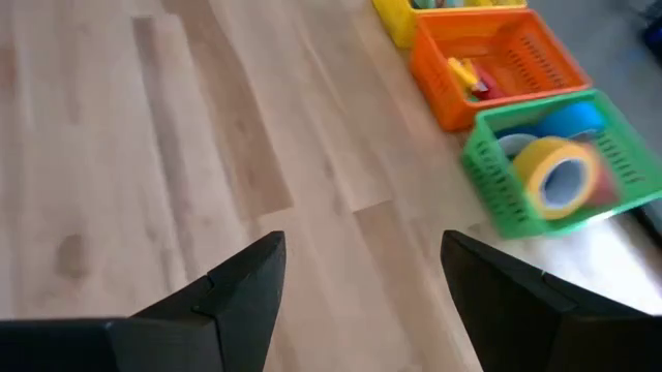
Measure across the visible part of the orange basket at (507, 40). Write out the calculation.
True size ≈ 15.3 cm
Opposite edges: (417, 80), (553, 35)
Size in pixels = √((553 - 417)² + (80 - 35)²) = 143 px
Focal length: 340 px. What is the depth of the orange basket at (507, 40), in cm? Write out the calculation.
Depth = focal length · true size / size in pixels = 340 · 15.3 / 143 = 36.4 cm
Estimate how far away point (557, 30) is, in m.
2.024
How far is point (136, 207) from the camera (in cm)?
24.2
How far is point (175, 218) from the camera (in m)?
0.245
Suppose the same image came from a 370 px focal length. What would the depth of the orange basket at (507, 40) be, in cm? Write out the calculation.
Depth = focal length · true size / size in pixels = 370 · 15.3 / 143 = 39.6 cm
